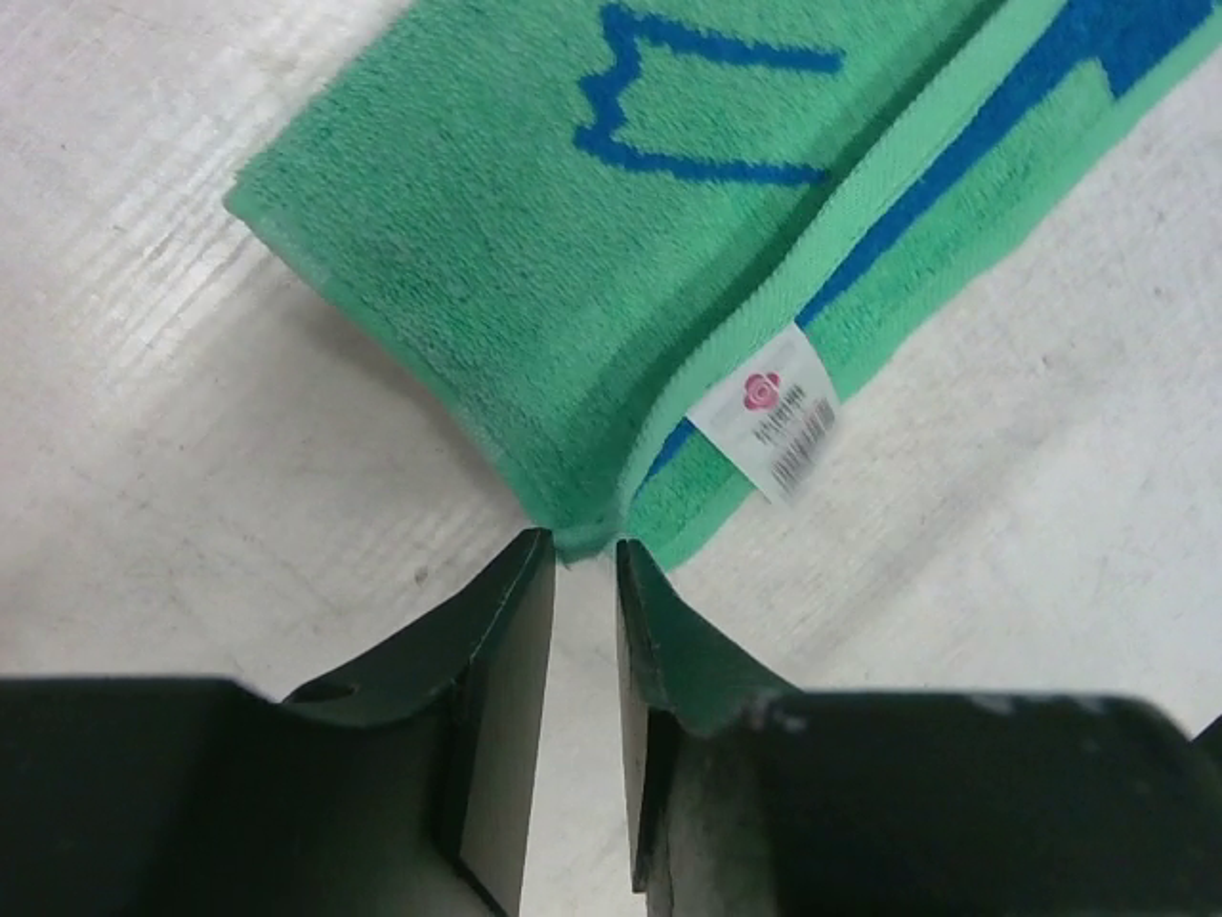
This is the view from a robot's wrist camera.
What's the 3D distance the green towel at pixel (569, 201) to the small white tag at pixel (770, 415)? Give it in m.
0.063
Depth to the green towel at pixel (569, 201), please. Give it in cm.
14.9
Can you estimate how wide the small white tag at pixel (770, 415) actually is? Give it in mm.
29
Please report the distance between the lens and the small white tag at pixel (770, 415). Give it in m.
0.169
